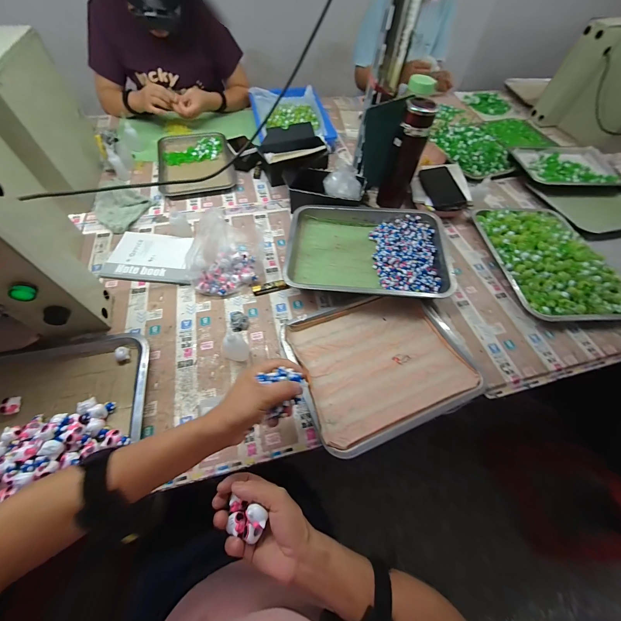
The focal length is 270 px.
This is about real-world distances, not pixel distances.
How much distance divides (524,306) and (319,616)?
0.605 meters

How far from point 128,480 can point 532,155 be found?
1190 millimetres

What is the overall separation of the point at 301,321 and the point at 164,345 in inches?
10.26

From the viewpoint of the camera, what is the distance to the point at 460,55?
5.528 ft

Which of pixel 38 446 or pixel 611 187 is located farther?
pixel 611 187

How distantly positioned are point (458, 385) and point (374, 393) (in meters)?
0.144

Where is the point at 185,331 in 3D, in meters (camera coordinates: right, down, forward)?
(-0.243, 0.042, 0.516)

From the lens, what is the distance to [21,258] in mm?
366

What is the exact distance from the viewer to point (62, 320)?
0.443 metres

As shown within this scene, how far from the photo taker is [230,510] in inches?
12.31

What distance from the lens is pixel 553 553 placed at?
0.804 metres

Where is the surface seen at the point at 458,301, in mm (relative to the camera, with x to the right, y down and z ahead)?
(310, -18, 556)

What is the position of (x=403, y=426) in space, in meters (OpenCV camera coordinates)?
(0.149, 0.186, 0.424)

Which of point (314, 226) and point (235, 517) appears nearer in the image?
point (235, 517)

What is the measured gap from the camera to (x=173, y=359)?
1.590ft

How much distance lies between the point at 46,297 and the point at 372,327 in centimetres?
56.1

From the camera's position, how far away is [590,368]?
484 millimetres

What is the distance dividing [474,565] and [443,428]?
0.415 meters

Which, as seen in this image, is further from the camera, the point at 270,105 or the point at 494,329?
the point at 270,105

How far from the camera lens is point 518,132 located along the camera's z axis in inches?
35.87

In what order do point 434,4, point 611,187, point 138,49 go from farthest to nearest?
point 434,4 > point 138,49 > point 611,187

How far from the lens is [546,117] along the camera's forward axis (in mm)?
935

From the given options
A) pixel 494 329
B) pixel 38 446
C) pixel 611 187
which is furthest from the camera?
pixel 611 187
